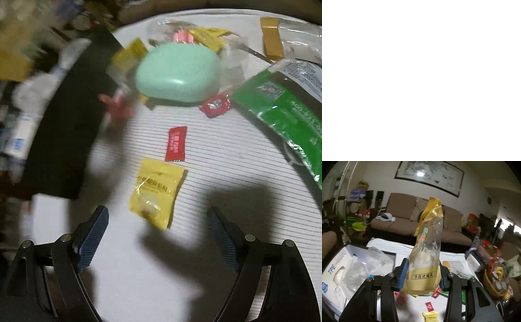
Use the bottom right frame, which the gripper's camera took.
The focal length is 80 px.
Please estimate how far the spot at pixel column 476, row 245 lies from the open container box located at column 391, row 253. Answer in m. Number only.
2.32

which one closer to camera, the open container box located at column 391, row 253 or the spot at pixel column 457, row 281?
spot at pixel column 457, row 281

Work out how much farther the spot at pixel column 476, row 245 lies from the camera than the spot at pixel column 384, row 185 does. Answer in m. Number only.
0.52

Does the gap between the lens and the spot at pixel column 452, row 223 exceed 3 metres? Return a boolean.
false

